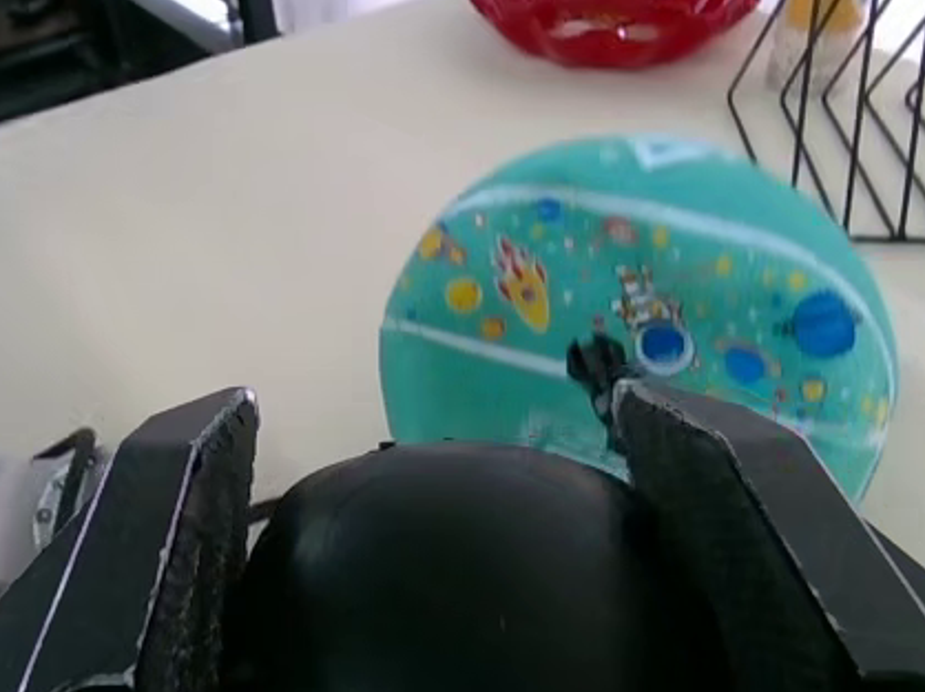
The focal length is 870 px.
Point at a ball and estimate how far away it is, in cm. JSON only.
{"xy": [707, 268], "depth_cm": 25.4}
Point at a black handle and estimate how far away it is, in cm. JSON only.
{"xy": [463, 666], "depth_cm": 6.7}
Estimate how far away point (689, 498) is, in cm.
7.8
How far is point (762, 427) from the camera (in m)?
0.075
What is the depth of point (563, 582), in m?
0.072
